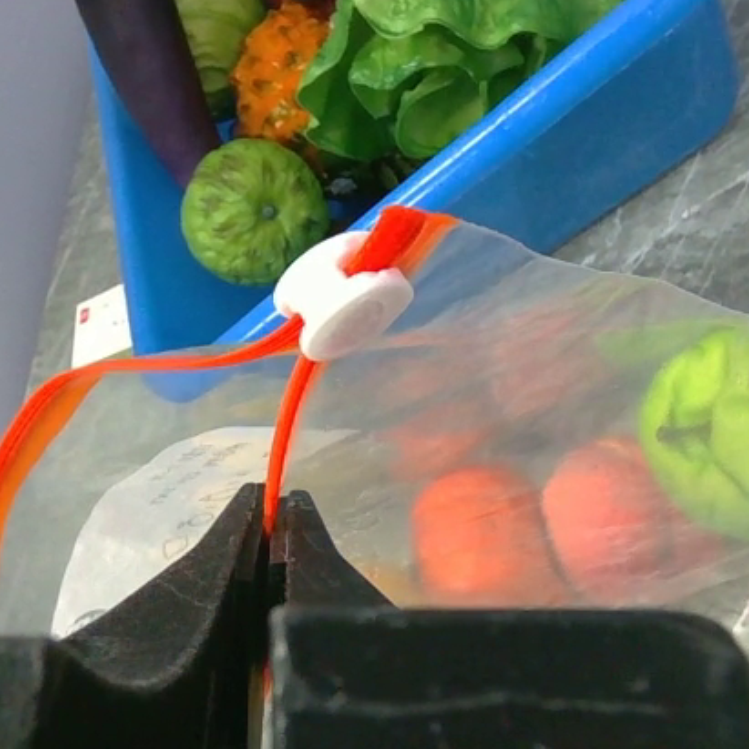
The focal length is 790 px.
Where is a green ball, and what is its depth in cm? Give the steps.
Location: (256, 208)
Edges: (199, 261), (301, 159)
Size in the image = √((301 − 199)² + (261 − 159)²) = 144 px
Actual size ≈ 7.2 cm
Distance = focal length × actual size ÷ size in the image = 790 × 7.2 ÷ 144 = 39.5 cm
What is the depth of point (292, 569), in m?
0.10
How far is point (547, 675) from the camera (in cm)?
3.3
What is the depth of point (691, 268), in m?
0.34
